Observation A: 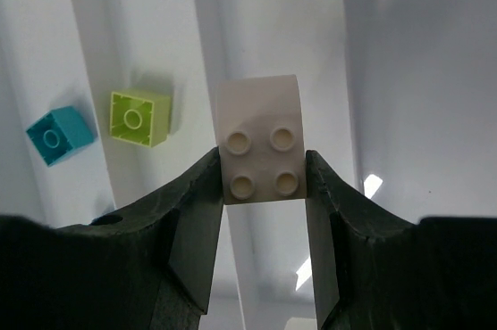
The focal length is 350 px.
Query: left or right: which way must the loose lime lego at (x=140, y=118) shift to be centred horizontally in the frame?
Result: right
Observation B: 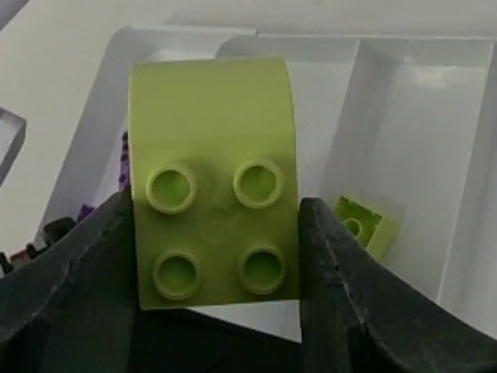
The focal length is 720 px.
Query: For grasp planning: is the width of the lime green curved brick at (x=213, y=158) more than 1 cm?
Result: yep
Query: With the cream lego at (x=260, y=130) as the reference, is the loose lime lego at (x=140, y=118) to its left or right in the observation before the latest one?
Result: left
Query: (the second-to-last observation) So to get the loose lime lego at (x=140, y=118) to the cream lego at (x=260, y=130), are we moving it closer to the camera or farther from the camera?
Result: closer
